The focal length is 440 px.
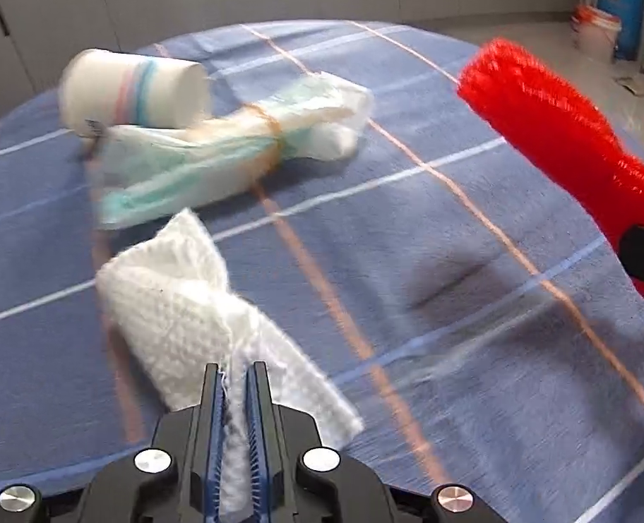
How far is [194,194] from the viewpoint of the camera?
8.23 inches

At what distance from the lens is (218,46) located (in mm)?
372

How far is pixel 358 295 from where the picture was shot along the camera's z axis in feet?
0.59

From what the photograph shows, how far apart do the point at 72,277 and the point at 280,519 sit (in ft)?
0.58

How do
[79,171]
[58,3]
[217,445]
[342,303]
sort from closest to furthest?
[217,445], [342,303], [79,171], [58,3]

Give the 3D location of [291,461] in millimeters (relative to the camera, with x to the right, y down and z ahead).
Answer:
(-5, 40, 82)

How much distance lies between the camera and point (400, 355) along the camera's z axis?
159 mm

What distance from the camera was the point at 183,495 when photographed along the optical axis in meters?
0.07

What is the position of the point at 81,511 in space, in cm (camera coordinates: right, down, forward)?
(-3.8, 4.2, 5.6)

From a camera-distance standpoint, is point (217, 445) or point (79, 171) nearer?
point (217, 445)

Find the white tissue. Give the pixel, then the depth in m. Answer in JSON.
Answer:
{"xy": [193, 301], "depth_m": 0.132}

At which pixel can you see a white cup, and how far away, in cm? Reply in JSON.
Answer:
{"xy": [133, 89], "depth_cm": 23.9}

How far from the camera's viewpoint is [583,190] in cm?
12.8

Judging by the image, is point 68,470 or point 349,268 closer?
point 68,470

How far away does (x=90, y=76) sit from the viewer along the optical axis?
0.24 m

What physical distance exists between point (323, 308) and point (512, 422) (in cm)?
8.7

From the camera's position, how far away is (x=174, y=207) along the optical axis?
20.8 cm

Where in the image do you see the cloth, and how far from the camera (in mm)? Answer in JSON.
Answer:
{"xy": [443, 244], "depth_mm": 195}

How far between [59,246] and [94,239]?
2.2cm

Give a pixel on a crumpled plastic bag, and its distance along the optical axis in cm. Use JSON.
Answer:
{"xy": [231, 152], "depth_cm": 20.5}

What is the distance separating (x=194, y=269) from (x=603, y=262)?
0.608ft
